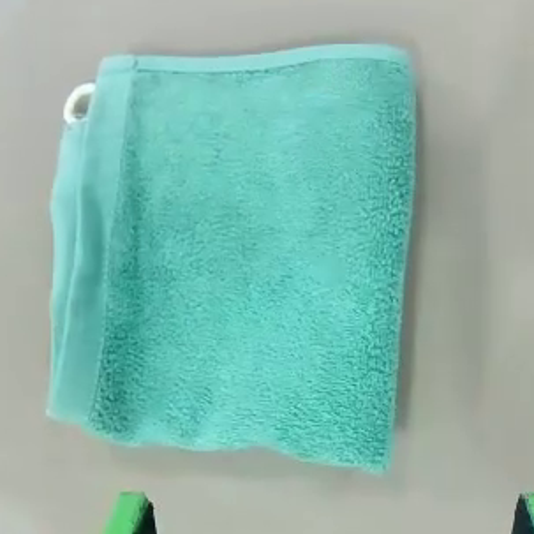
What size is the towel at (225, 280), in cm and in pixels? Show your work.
Actual size: about 19.6 cm
Opposite edges: (211, 449), (246, 54)
Size in the image = sqrt((246 - 211)^2 + (449 - 54)^2) = 397 px
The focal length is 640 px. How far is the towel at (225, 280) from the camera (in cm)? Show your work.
Distance from the camera = focal length * actual size / size in the image = 640 * 19.6 / 397 = 31.6 cm
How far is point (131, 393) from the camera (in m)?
0.31
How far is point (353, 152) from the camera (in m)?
0.28
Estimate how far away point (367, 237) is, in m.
0.29
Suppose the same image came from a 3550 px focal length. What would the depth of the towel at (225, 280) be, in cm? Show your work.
Distance from the camera = focal length * actual size / size in the image = 3550 * 19.6 / 397 = 175.3 cm
